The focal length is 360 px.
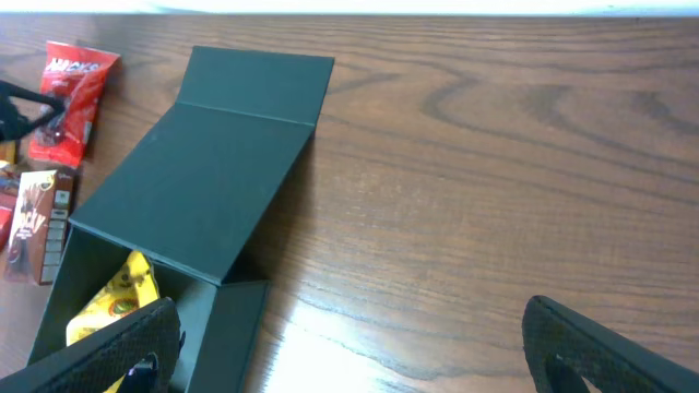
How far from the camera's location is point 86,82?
476 millimetres

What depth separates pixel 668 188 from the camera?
0.870 ft

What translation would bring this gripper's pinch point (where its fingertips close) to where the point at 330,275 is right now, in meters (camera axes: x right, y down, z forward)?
(-0.015, 0.044, 0.248)

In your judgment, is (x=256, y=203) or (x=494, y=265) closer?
(x=494, y=265)

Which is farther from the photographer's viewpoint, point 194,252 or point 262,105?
point 262,105

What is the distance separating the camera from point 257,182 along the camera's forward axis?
0.341m

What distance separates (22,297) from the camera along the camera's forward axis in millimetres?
482

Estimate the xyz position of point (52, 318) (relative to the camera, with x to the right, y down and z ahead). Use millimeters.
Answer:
(-298, 126, 356)

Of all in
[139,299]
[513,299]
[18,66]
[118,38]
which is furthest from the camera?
[18,66]

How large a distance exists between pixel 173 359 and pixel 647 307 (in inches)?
12.45

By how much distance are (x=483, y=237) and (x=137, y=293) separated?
0.355m

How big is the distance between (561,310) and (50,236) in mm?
566

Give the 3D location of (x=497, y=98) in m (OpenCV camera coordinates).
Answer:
(0.136, -0.086, 0.318)

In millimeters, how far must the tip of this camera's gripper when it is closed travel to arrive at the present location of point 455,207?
241

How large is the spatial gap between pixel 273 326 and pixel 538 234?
260 mm

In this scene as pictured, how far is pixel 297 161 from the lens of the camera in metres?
0.355

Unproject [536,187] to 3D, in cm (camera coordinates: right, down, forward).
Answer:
(16.0, -0.6, 29.5)

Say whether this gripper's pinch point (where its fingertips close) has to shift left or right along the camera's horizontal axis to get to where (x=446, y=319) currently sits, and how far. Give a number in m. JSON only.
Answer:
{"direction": "right", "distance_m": 0.086}

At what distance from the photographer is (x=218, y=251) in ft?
0.996

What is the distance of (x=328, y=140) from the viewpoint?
1.204ft

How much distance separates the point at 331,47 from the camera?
38.5cm

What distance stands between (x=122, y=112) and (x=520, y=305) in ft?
1.715

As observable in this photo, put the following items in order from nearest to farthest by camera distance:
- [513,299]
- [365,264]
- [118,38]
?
[513,299]
[365,264]
[118,38]

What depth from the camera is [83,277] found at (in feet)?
1.233

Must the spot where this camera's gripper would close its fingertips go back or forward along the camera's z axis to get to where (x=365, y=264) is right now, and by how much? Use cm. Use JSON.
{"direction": "forward", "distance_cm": 23.8}

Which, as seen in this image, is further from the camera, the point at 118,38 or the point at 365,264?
the point at 118,38

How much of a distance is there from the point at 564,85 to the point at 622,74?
0.139ft
